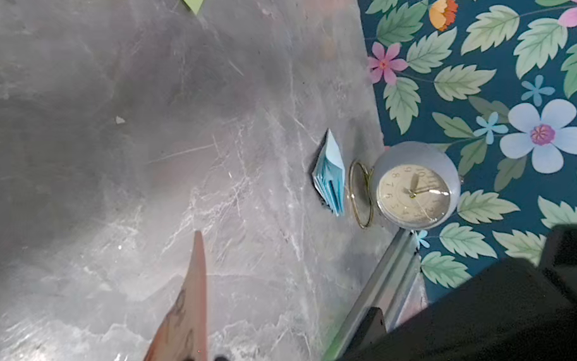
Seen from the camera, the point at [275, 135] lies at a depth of 13.8 in.
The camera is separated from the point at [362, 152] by 21.0 in.
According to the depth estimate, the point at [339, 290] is 17.3 in from the camera.
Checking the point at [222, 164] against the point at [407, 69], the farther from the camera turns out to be the point at [407, 69].
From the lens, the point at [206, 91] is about 10.8 in away.
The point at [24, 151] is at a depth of 6.3 in.
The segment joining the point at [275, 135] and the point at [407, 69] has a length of 14.2 in.
